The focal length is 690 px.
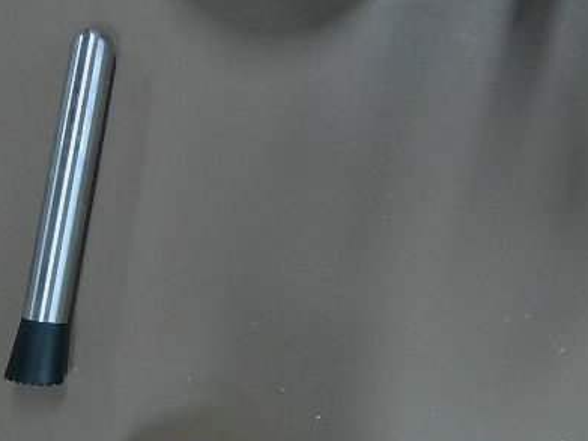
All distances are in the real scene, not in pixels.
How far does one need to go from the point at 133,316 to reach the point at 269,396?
93 millimetres

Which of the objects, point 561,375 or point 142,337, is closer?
point 561,375

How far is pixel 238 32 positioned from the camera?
0.416 m

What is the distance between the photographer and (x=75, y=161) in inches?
15.85

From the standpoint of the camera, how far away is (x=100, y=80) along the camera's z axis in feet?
1.343

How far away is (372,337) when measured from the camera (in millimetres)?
390

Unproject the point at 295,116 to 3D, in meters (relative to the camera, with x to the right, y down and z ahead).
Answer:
(0.001, -0.061, 0.407)

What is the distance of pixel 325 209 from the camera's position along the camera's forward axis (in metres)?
0.400

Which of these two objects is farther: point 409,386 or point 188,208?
point 188,208

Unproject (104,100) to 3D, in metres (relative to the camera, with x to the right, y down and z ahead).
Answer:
(-0.111, -0.071, 0.413)

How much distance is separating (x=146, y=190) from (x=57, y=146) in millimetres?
55

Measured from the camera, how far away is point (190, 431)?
39.9 centimetres

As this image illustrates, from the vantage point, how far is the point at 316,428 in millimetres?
390

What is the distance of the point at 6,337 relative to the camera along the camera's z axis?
16.42 inches

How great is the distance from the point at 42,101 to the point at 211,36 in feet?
0.362

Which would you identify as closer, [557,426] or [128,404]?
[557,426]

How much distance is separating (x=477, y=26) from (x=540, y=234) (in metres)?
0.124

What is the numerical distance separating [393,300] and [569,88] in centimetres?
15.5

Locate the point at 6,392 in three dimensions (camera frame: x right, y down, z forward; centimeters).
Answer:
(-17.1, 10.2, 41.4)

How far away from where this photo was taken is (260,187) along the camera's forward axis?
406 millimetres

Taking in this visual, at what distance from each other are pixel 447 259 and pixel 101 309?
0.204 meters
